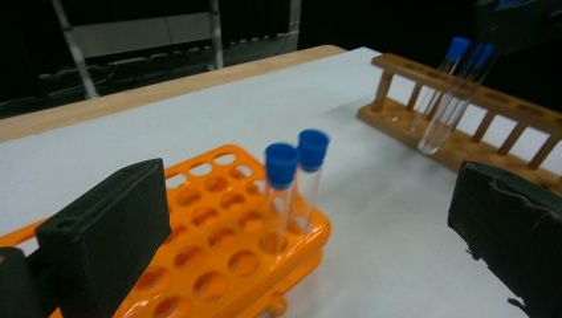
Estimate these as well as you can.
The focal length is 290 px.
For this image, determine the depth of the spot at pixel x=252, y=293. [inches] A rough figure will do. About 6 inches
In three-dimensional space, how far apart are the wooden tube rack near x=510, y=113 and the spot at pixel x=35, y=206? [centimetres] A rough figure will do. About 44 centimetres
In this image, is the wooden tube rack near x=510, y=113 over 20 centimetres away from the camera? Yes
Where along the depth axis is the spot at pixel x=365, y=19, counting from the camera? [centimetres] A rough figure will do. About 114 centimetres
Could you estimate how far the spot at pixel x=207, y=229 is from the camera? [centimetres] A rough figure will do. About 18 centimetres
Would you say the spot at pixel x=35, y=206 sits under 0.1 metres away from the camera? No
